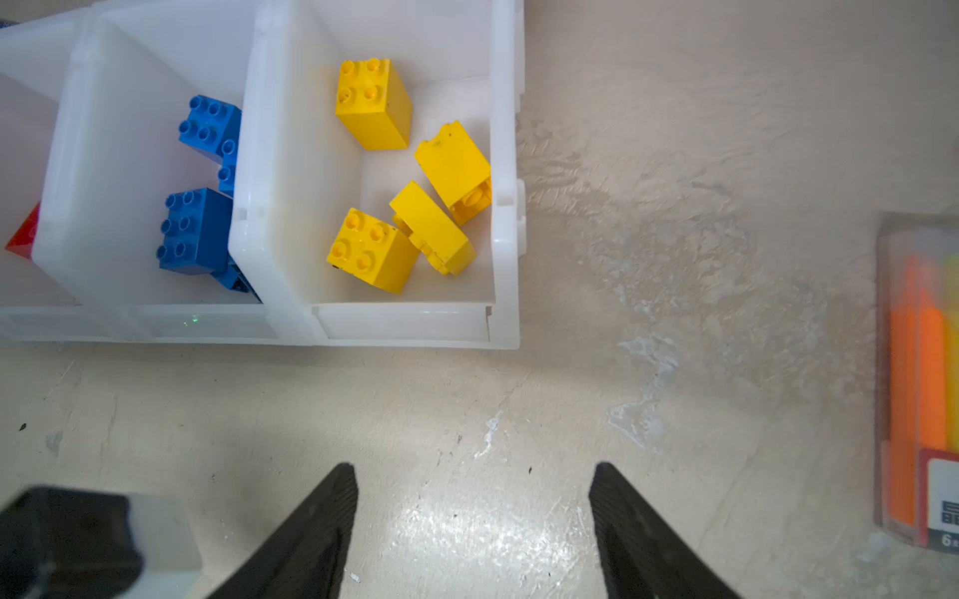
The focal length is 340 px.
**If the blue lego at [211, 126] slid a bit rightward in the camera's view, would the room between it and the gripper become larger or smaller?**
smaller

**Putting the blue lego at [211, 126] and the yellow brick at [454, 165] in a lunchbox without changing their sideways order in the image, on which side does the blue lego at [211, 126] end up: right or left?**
left

